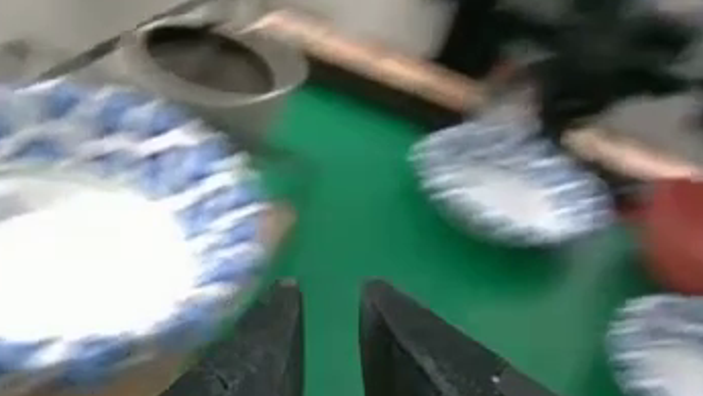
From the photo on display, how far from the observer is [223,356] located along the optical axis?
0.076 m

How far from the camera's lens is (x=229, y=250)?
26.2 cm

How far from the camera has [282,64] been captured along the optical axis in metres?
0.539

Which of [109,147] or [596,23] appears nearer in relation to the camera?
[109,147]

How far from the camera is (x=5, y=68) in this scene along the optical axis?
6.918 ft

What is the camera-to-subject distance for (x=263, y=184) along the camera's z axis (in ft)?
2.082

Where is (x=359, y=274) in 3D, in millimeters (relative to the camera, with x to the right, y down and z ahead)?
(5, 65, 571)

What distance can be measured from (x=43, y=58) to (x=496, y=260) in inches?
82.01

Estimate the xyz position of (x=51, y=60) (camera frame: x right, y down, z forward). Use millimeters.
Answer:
(-1065, -489, 2230)

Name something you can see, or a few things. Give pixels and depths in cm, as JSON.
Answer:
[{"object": "shelf", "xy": [329, 370], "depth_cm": 48.0}]

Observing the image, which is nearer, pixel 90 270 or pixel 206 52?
pixel 90 270

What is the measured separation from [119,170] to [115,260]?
56mm

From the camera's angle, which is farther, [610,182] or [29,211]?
[610,182]

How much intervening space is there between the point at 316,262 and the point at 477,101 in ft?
1.323

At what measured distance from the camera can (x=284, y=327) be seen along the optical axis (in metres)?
0.086

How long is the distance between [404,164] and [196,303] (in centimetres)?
51.5

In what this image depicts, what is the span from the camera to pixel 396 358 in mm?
84

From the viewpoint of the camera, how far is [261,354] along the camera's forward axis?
0.077 m
